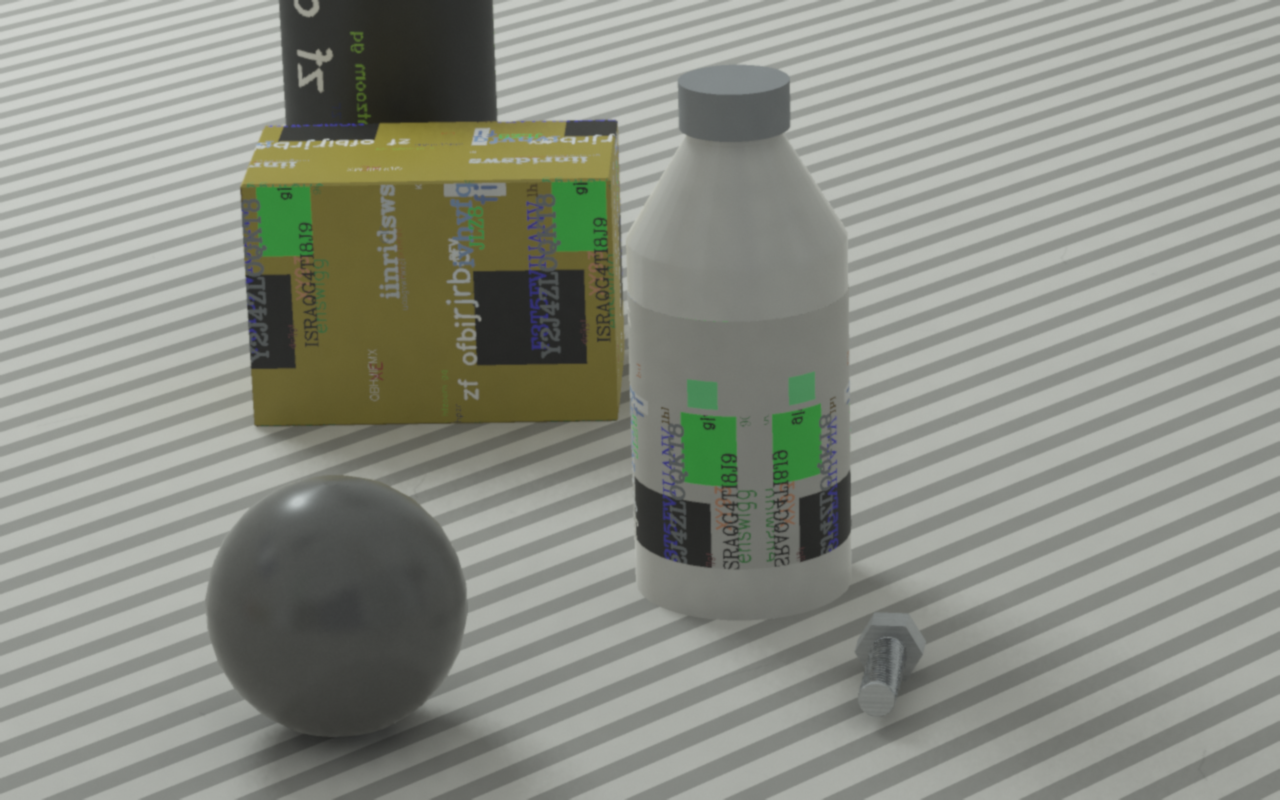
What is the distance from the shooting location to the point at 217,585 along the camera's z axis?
1.086 m

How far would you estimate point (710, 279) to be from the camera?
1.140m

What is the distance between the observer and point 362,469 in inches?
50.78

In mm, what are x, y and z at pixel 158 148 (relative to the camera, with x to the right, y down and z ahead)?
(-181, -94, 1619)

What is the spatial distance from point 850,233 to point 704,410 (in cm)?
35.4

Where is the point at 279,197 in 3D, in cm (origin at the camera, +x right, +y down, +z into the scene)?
(-10.9, -6.1, 130.2)

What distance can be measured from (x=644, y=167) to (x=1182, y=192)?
0.197 m

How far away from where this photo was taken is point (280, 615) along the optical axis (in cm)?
107.0

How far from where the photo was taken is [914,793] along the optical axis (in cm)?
106.5

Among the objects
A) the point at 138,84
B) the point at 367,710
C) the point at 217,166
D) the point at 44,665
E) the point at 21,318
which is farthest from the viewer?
the point at 138,84

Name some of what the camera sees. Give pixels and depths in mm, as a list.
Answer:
- box (434,273): 1308 mm
- ball (336,606): 1068 mm

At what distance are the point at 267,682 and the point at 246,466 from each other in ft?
0.734

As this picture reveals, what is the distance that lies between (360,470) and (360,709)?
0.216m

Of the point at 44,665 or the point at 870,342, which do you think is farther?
the point at 870,342

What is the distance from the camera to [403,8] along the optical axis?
1369 mm

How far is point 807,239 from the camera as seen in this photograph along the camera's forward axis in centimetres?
114.6

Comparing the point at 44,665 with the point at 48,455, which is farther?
the point at 48,455

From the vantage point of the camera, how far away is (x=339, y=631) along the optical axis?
106.8cm
